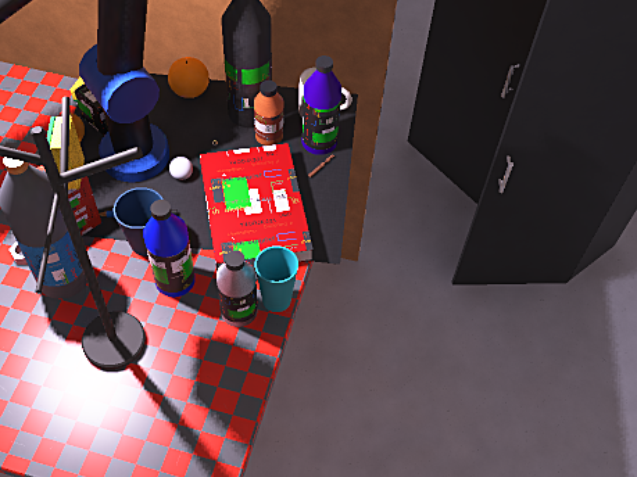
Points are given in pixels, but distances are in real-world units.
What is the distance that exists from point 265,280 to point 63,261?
12.75 inches

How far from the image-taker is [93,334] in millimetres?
1287

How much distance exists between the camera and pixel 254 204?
142.2 cm

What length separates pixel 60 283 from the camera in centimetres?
130.1

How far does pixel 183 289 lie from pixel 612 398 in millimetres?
1479

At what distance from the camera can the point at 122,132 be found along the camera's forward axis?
1.41m

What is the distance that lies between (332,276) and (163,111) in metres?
1.04

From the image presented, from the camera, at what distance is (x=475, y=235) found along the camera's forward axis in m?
2.27

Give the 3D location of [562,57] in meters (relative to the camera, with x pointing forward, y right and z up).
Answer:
(1.721, 0.522, 0.387)

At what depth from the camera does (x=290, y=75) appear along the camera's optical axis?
1.95 metres

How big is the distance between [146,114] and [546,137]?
1014 millimetres

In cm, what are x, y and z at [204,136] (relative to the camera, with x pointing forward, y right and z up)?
(155.4, -22.2, 19.9)

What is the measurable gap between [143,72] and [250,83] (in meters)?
0.23

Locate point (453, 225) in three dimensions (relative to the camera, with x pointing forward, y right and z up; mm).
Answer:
(2623, 439, 43)

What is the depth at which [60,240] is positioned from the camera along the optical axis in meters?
1.22

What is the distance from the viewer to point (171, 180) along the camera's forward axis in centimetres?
148.9

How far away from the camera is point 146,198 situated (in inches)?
53.72
